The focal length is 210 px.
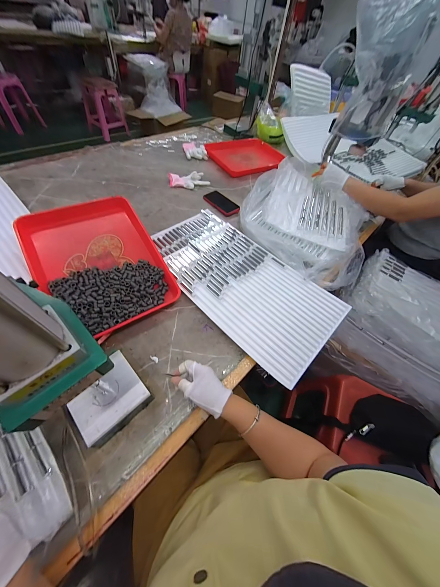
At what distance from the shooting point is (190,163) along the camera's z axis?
1.081m

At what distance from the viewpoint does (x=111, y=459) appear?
1.247 feet

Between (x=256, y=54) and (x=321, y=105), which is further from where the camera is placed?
(x=321, y=105)

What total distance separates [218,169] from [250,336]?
919mm

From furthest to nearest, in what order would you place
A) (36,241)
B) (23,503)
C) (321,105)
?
(321,105) → (36,241) → (23,503)

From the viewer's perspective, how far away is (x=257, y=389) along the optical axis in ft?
3.954

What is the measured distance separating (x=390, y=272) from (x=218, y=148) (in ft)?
3.303

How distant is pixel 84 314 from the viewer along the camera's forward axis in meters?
0.496

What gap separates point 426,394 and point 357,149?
3.284ft

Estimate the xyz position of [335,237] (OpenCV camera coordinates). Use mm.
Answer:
(424, -206, 761)

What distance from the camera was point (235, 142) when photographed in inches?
46.46

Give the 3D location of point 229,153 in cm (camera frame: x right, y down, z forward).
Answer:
(5.3, -75.5, 111.8)

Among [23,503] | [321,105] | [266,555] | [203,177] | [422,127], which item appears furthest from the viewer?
[422,127]

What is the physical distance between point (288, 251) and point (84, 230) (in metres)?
0.630

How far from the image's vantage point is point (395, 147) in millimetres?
1286

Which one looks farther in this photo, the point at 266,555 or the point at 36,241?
the point at 36,241

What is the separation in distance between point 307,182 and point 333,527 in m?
1.093

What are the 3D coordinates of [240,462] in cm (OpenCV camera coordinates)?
(4.3, 35.7, 43.8)

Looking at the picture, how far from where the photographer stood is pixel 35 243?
1.797 ft

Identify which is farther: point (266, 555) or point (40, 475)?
point (40, 475)

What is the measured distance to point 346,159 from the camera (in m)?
1.185

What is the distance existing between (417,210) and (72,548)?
4.312 ft

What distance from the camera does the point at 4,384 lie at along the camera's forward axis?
18.7cm
